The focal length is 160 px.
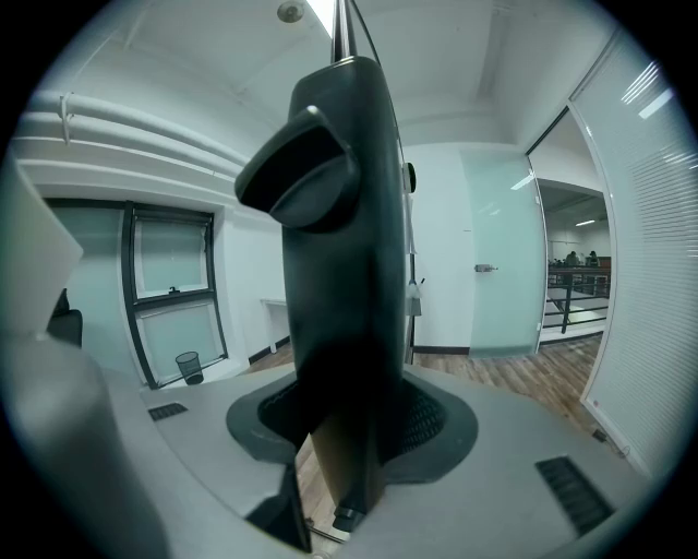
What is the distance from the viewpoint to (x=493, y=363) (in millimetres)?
1343

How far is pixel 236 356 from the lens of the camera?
5.152 ft

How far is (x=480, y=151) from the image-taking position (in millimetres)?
1282

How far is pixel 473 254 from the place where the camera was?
1.462 m

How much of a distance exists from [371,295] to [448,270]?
1855 millimetres

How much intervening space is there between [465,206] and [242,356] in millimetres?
2941

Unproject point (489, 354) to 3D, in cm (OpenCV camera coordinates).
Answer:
(157.9, 85.5, 145.3)

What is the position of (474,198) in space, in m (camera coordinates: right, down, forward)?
(1.308, -0.854, 1.387)

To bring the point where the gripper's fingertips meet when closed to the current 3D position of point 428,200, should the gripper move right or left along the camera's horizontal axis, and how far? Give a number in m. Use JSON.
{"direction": "right", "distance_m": 0.849}

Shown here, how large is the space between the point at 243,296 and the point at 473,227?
8.552ft

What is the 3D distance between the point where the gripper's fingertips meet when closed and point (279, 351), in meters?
2.375

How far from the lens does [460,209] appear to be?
1.465 metres

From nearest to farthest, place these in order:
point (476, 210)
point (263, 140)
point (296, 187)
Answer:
point (296, 187)
point (476, 210)
point (263, 140)

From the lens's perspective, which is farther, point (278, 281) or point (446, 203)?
point (278, 281)

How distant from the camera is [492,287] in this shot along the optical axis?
1.406 metres

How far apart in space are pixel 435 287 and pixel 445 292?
11.7 cm

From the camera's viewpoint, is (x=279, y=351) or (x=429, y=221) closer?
(x=429, y=221)

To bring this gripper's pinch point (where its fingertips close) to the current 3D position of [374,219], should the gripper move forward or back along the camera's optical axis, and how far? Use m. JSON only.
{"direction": "back", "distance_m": 0.059}

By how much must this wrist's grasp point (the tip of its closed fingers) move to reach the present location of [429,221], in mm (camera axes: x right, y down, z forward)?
(851, -679, 1511)

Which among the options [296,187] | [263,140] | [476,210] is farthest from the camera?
[263,140]

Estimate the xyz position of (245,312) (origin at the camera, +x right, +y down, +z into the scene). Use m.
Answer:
(-1.210, 0.387, 1.698)

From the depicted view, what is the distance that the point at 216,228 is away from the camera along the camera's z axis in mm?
1474

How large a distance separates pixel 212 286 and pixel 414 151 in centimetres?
282.1

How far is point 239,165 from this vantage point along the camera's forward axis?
1.116 meters

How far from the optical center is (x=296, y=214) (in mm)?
48

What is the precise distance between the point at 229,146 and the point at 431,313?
295.1cm

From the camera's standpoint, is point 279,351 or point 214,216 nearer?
point 214,216
